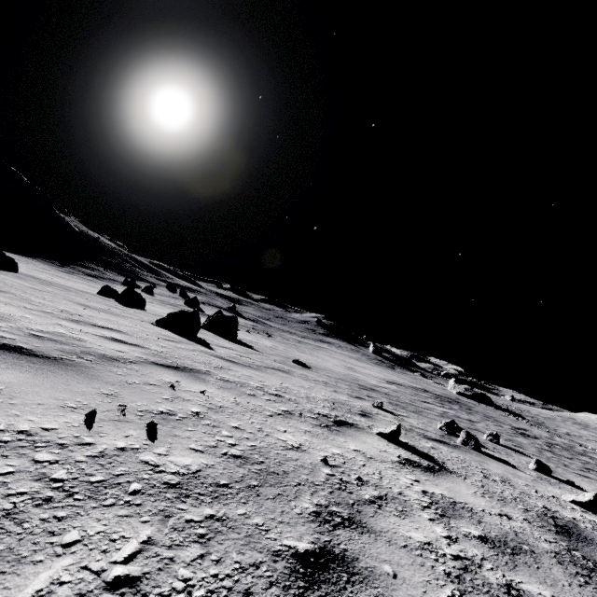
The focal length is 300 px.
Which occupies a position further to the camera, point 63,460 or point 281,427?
point 281,427

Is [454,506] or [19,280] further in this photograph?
[19,280]

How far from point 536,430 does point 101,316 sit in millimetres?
35060

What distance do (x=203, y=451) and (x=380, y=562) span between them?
3.40ft

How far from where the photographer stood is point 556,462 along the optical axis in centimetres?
884

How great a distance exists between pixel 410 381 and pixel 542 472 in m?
33.6

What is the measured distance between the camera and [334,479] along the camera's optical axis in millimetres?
1934

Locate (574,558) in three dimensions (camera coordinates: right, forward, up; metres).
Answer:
(1.81, 1.96, -1.71)

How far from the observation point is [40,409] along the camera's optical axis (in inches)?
63.5

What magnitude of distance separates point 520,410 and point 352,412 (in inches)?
2679

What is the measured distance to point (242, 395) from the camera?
135 inches

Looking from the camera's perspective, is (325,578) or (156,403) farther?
(156,403)

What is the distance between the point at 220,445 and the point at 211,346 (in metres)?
6.27

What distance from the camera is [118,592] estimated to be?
79cm

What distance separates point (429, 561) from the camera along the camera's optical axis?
139 cm

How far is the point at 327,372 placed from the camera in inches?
541

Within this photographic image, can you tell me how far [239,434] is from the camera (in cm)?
218

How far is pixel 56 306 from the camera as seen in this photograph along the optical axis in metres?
5.59

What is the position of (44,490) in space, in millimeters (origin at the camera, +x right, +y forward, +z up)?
(-901, 1059, -680)

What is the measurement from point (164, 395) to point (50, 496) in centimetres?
150

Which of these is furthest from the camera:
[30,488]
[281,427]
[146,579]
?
[281,427]

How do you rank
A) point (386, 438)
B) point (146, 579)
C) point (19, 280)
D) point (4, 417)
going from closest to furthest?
point (146, 579) → point (4, 417) → point (386, 438) → point (19, 280)

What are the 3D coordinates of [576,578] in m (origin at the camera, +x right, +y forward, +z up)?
(1.56, 1.68, -1.58)
